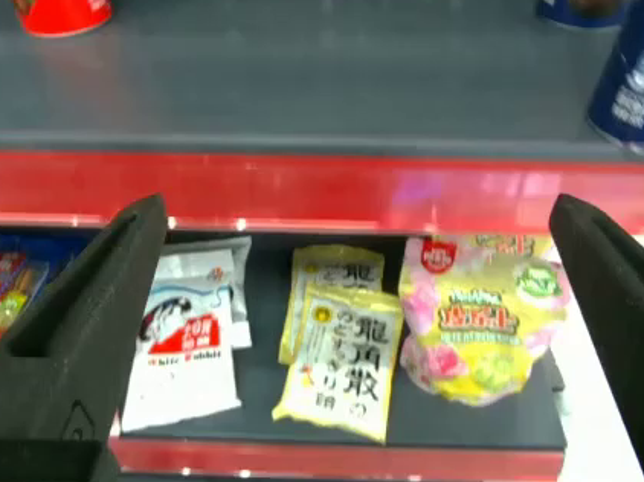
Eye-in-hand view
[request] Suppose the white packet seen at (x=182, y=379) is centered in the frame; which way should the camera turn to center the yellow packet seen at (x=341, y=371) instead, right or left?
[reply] right
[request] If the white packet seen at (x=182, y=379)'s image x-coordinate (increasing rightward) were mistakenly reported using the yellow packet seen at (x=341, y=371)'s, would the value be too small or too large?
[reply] too large
